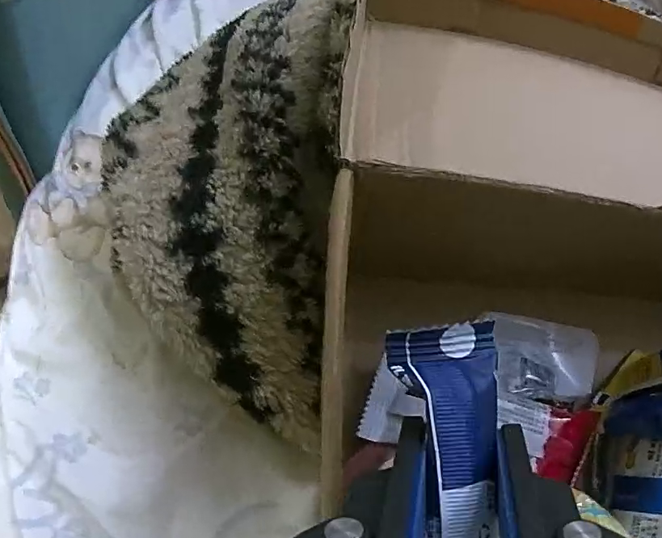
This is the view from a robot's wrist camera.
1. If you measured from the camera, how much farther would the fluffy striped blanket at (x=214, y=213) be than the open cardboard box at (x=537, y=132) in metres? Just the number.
0.041
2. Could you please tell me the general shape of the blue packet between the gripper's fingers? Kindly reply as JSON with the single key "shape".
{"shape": "rectangular"}
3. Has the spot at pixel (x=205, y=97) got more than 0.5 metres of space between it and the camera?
No.
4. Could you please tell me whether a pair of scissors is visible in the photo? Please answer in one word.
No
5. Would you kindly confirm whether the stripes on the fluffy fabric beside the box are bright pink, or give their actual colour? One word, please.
Black
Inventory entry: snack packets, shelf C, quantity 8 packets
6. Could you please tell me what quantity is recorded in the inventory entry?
8 packets
